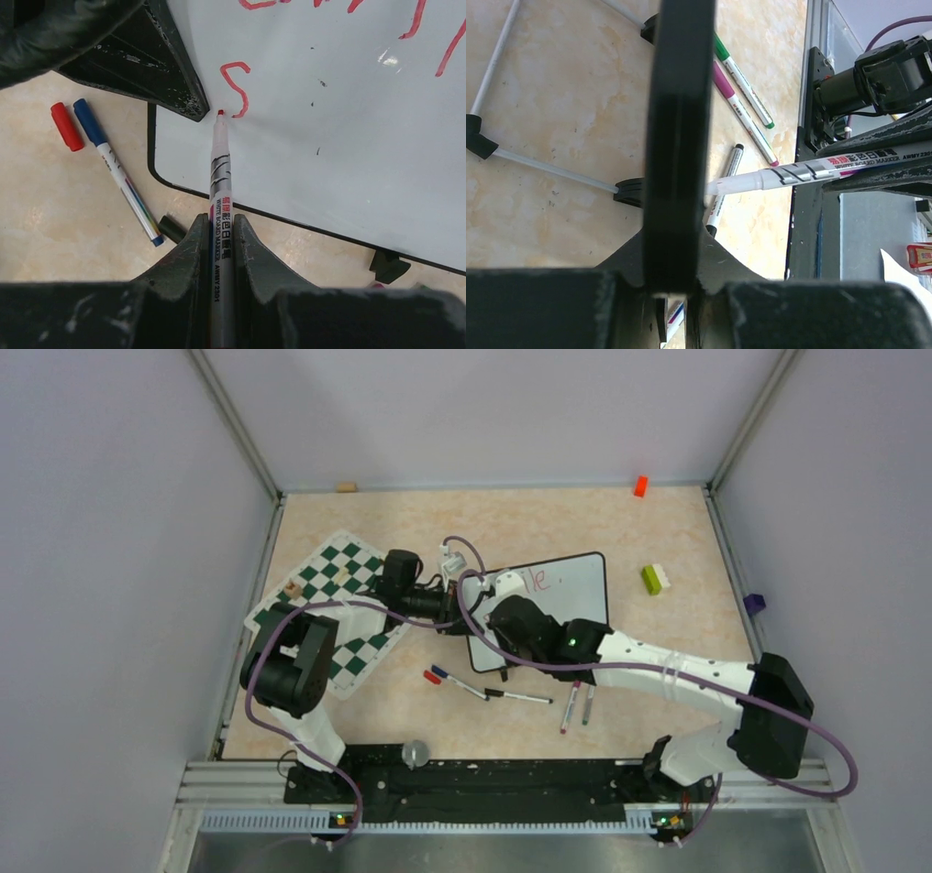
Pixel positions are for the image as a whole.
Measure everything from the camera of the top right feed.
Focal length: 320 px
Give me the depth of the black bar located at column 678, row 123. (Unit: meters) Roughly is fine.
approx. 0.05 meters
Camera distance of the spot at pixel column 744, row 112? (Unit: meters) Roughly is fine.
approx. 0.35 meters
How far away from the viewer does the spot at pixel column 841, row 49 sit? (Unit: meters) Roughly is fine.
approx. 0.66 meters
